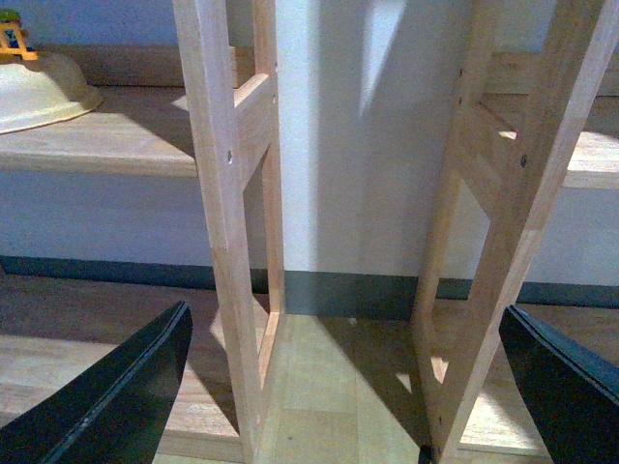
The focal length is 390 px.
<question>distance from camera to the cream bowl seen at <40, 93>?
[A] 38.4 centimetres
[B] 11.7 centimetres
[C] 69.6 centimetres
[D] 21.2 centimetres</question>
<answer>A</answer>
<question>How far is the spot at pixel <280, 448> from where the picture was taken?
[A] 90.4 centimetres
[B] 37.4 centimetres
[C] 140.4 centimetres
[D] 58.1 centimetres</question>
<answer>D</answer>
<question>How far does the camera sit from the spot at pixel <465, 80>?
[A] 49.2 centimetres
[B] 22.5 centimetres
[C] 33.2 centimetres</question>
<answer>A</answer>
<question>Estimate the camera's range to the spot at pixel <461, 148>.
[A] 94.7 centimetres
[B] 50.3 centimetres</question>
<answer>B</answer>
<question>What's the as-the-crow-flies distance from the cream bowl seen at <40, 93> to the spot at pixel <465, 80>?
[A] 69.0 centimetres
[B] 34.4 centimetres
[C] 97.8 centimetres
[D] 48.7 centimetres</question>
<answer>D</answer>
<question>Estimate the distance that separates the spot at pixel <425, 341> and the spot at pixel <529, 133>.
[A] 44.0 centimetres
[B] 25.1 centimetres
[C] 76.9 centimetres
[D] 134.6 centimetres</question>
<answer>A</answer>
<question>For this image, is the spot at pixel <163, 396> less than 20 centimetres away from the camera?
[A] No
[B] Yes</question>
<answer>B</answer>
